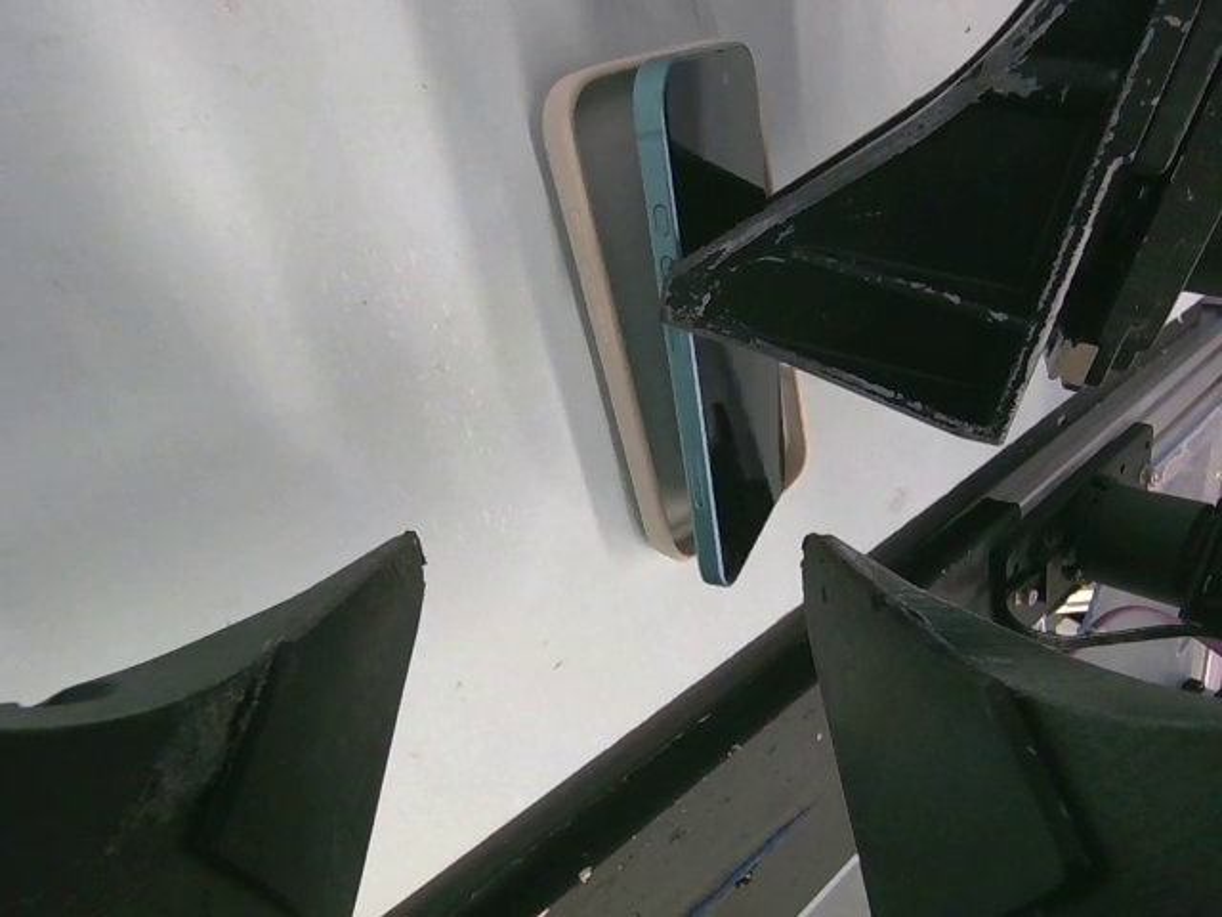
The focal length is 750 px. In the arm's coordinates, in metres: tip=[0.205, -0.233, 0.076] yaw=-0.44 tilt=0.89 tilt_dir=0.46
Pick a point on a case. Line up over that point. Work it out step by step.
Case: at (596, 325)
Where the gripper would land: (454, 485)
Offset right in the picture ~ 0.044 m
Offset up in the picture ~ 0.042 m
Picture right, in the arm's axes = (cos(yaw), sin(yaw)) = (cos(-0.44), sin(-0.44)) = (0.905, -0.426)
Picture up, in the arm's axes = (-sin(yaw), cos(yaw)) = (0.426, 0.905)
Move = offset right * picture right + offset up * picture up = 0.044 * (0.905, -0.426) + 0.042 * (0.426, 0.905) = (0.058, 0.019) m
Target = tip + move = (0.205, -0.233) + (0.058, 0.019) = (0.263, -0.214) m
Distance to move = sqrt(0.058**2 + 0.019**2) = 0.061 m
Lined up before the move (within 0.02 m)? 0.061 >= 0.02, so no
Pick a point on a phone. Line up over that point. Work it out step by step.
Phone: at (726, 365)
Where the gripper would land: (454, 485)
Offset right in the picture ~ 0.072 m
Offset up in the picture ~ 0.031 m
Picture right, in the arm's axes = (cos(yaw), sin(yaw)) = (cos(-0.44), sin(-0.44)) = (0.905, -0.426)
Picture up, in the arm's axes = (-sin(yaw), cos(yaw)) = (0.426, 0.905)
Move = offset right * picture right + offset up * picture up = 0.072 * (0.905, -0.426) + 0.031 * (0.426, 0.905) = (0.078, -0.003) m
Target = tip + move = (0.205, -0.233) + (0.078, -0.003) = (0.283, -0.236) m
Distance to move = sqrt(0.078**2 + (-0.003)**2) = 0.078 m
Lined up before the move (within 0.02 m)? 0.078 >= 0.02, so no
